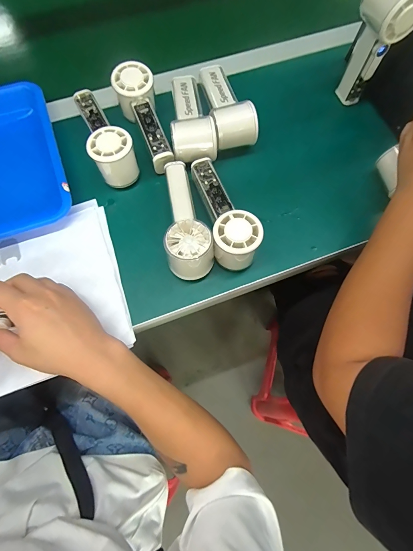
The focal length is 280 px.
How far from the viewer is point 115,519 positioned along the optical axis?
389mm

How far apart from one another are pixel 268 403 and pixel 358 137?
2.441 feet

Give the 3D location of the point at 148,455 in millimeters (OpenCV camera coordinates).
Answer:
(-93, 287, 455)

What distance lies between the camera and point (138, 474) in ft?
1.42

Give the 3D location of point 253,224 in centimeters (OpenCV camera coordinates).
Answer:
(5.4, -5.9, 33.2)

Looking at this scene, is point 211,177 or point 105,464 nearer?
point 211,177

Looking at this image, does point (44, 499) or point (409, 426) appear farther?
point (44, 499)

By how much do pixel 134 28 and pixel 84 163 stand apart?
0.35 m

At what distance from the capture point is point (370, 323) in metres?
0.29

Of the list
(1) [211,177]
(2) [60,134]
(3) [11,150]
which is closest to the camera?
(1) [211,177]

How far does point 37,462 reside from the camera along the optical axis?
0.44 metres

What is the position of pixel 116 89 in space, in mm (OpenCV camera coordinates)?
(-126, -260, 399)

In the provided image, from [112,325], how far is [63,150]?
0.27 meters

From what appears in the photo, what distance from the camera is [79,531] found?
33.3 centimetres

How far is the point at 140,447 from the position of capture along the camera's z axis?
1.498 feet

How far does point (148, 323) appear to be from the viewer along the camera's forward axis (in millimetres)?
357

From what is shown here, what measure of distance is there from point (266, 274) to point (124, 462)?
0.36 m

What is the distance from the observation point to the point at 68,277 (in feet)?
1.21

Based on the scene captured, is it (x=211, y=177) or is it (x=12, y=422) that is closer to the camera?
(x=211, y=177)

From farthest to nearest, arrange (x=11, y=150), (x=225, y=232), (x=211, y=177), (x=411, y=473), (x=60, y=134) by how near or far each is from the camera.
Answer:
(x=11, y=150), (x=60, y=134), (x=211, y=177), (x=225, y=232), (x=411, y=473)

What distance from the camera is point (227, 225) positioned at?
332 mm

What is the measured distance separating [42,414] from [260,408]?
0.68 m

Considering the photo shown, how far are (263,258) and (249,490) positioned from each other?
260mm
